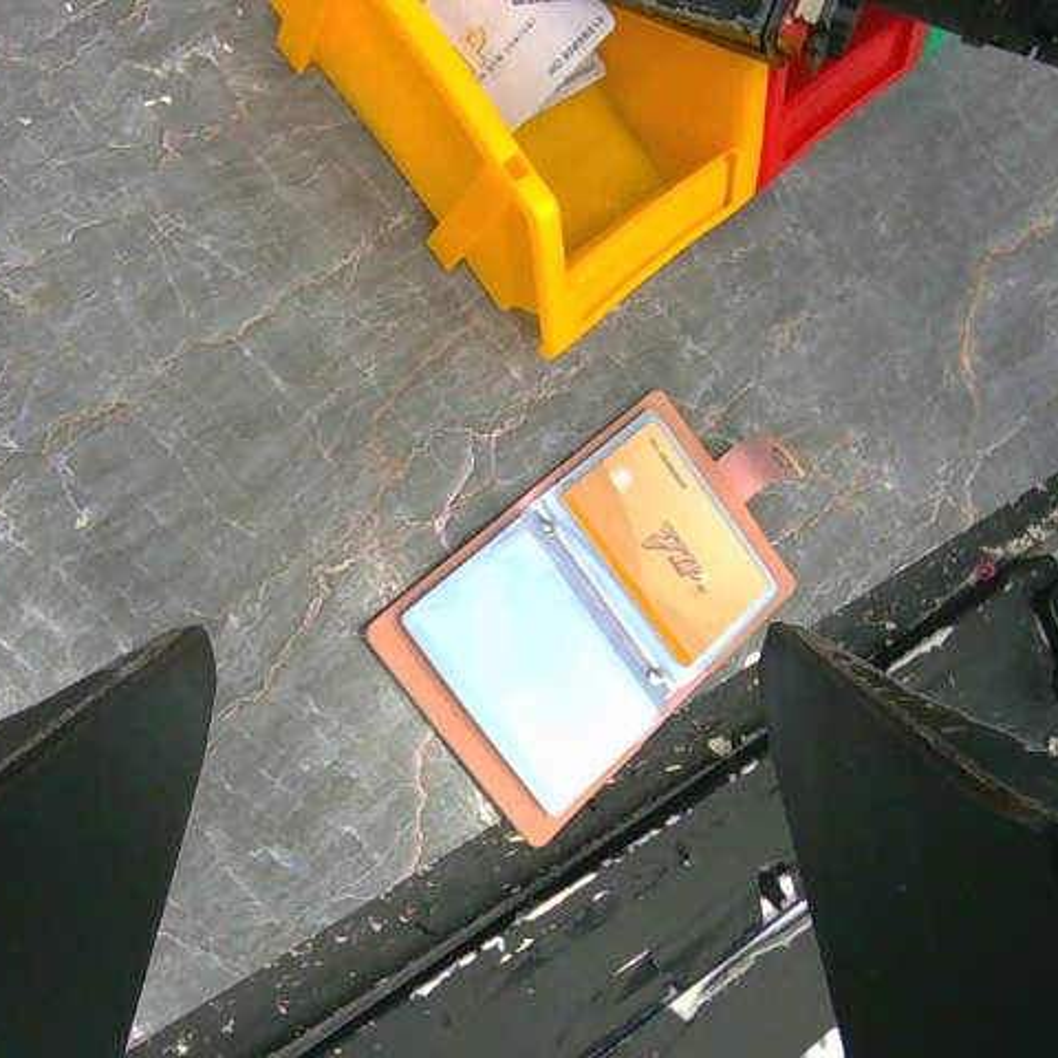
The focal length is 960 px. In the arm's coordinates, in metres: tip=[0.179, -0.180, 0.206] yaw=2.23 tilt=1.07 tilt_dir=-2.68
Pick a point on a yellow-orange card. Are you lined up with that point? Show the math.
Yellow-orange card: at (655, 519)
Spot straight below the gripper: (294, 668)
Offset right in the picture ≈ 0.139 m
Offset up in the picture ≈ 0.060 m
Picture right, in the arm's axes = (cos(yaw), sin(yaw)) = (cos(2.23), sin(2.23)) = (-0.612, 0.790)
Picture up, in the arm's axes = (-sin(yaw), cos(yaw)) = (-0.790, -0.612)
Move = offset right · picture right + offset up · picture up = 0.139 · (-0.612, 0.790) + 0.060 · (-0.790, -0.612) = (-0.132, 0.073) m
Target = tip + move = (0.179, -0.180) + (-0.132, 0.073) = (0.047, -0.107) m
Distance to move = √((-0.132)² + 0.073²) = 0.151 m
Lined up (within 0.02 m)? 0.151 ≥ 0.02, so no
